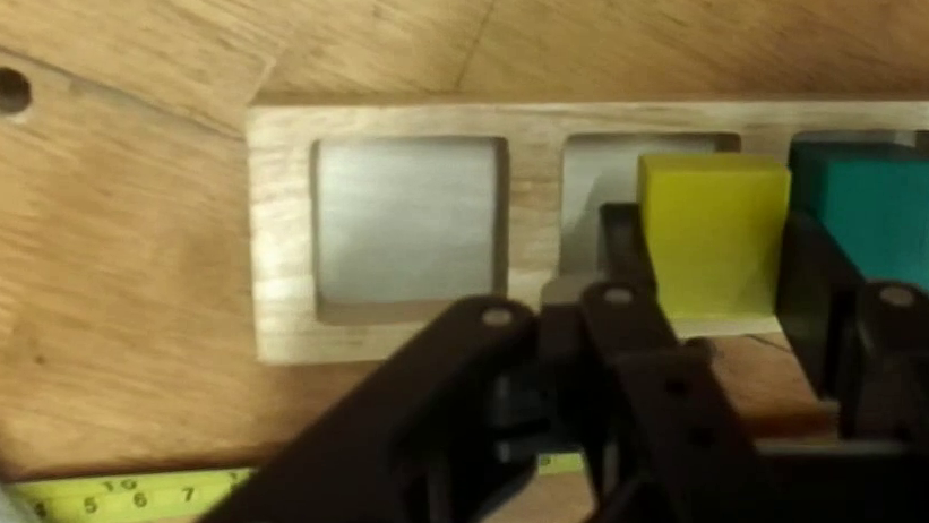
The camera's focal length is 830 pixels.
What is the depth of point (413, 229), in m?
0.176
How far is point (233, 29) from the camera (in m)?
0.165
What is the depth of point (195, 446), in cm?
18.2
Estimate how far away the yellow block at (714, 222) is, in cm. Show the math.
Actual span: about 3.2 cm
Edges: (713, 154), (716, 315)
Apparent span = sqrt((716 - 713)^2 + (315 - 154)^2) = 161 px
Distance from the camera = focal length * actual span / apparent span = 830 * 3.2 / 161 = 16.5 cm
